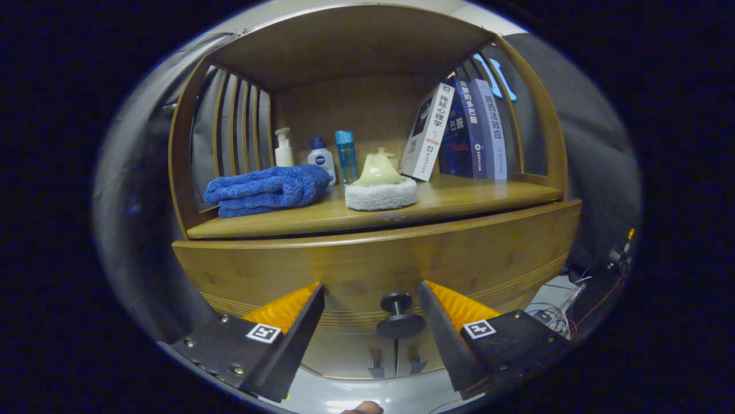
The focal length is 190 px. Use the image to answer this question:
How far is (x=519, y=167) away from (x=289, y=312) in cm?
38.9

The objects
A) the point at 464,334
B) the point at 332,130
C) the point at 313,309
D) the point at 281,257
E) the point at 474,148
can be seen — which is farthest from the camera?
the point at 332,130

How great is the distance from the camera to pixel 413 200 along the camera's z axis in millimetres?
179

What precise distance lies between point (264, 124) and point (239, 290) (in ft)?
1.567

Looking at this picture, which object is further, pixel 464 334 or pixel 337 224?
pixel 337 224

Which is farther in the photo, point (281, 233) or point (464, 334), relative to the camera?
point (281, 233)

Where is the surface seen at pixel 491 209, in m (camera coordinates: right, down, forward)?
(0.119, -0.006, 0.160)

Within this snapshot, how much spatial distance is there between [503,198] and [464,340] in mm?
167

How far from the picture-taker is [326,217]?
16.6cm

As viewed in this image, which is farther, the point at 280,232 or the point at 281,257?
the point at 280,232

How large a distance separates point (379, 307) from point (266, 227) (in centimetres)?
13.6

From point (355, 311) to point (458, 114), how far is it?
421 mm

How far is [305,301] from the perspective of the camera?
11.1 cm

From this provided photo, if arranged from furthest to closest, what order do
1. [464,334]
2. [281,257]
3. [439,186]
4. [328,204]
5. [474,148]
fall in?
[474,148]
[439,186]
[328,204]
[281,257]
[464,334]

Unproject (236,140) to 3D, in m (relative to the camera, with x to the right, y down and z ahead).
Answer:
(-0.272, -0.171, 0.276)

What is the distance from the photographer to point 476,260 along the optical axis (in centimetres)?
14.2

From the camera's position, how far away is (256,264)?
14.0cm

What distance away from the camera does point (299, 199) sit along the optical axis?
21.6 cm

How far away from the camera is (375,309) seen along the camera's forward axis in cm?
14.9

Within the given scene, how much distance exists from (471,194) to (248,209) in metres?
0.282

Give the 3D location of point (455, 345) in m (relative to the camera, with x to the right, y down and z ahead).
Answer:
(0.038, 0.068, 0.058)

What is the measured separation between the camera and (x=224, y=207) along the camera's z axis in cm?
20.8

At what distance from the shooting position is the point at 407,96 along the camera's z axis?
1.413 feet
